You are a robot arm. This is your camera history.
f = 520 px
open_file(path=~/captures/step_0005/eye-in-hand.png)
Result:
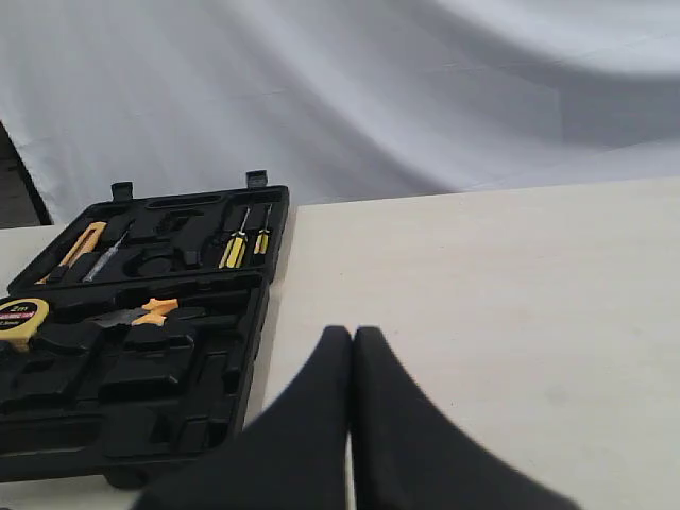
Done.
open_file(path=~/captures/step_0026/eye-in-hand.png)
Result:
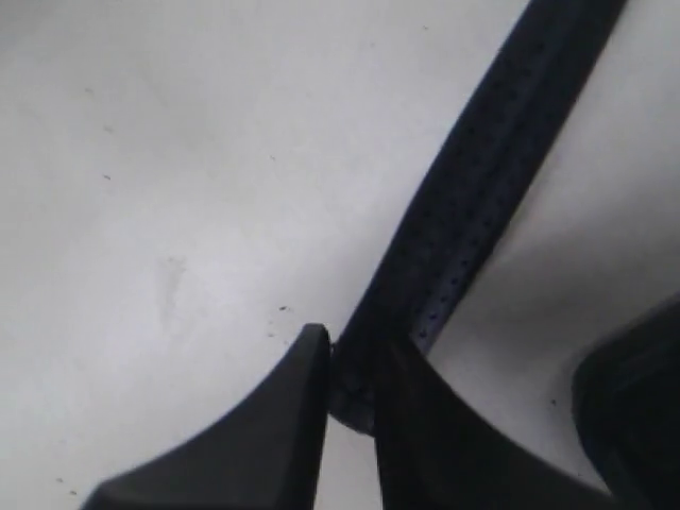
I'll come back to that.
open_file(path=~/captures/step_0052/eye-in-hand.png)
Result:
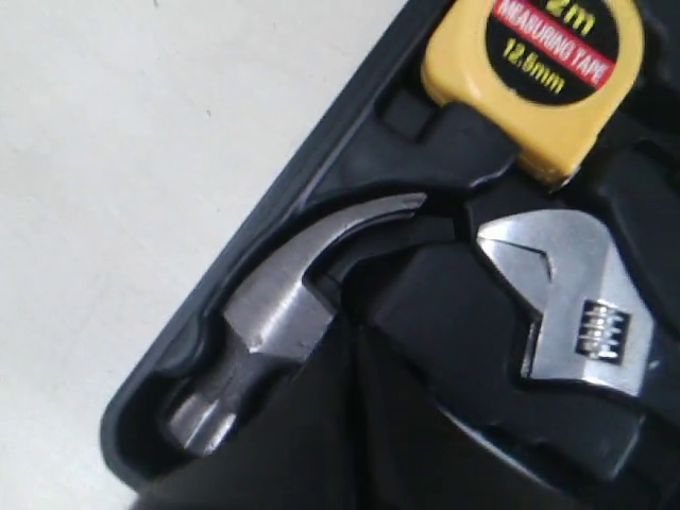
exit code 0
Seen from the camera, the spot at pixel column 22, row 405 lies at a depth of 7 inches.
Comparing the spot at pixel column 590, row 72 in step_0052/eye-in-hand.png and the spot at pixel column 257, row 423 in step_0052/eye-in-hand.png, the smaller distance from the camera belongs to the spot at pixel column 257, row 423 in step_0052/eye-in-hand.png.
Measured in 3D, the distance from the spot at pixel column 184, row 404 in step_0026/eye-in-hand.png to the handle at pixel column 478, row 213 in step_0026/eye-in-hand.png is 4 inches.
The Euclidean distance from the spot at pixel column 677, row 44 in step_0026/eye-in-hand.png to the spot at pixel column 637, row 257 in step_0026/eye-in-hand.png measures 2 inches.
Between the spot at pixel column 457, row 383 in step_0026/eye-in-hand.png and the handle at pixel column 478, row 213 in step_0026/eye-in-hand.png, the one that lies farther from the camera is the spot at pixel column 457, row 383 in step_0026/eye-in-hand.png.
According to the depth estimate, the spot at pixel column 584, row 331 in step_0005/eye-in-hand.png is 17 inches from the camera.
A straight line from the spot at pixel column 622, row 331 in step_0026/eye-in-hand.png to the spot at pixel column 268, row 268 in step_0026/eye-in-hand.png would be 4 inches long.
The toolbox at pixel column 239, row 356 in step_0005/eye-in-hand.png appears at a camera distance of 16 inches.
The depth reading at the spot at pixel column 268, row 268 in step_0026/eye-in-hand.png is 6 inches.
